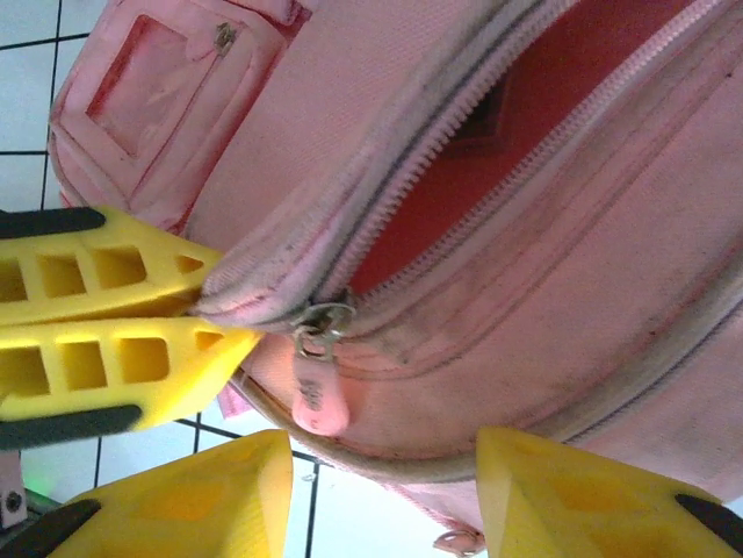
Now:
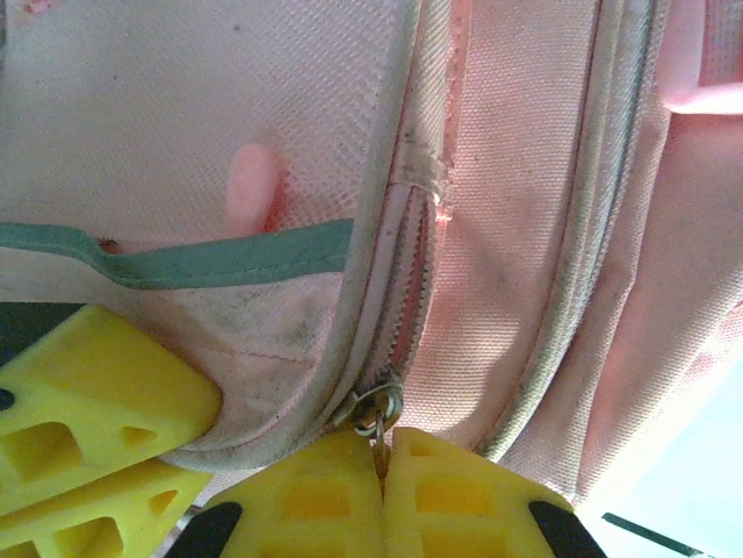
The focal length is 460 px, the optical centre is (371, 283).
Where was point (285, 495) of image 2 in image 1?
on the gripper
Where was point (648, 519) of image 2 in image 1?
out of view
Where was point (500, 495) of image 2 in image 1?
on the gripper
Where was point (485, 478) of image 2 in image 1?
on the gripper
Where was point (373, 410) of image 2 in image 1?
moved
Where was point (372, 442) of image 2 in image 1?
on the gripper
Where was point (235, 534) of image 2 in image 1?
on the gripper
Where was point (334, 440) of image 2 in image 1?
on the gripper
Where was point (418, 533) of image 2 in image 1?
on the gripper
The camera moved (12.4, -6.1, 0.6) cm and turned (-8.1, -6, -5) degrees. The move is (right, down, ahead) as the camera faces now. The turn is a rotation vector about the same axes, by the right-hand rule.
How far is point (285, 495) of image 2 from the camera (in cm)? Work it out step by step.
Same point in image 1: it moves with the camera, so can't triangulate
Depth ≈ 6.8 cm
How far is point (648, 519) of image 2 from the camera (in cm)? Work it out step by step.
Same point in image 1: out of view, so can't triangulate
Depth ≈ 16.9 cm
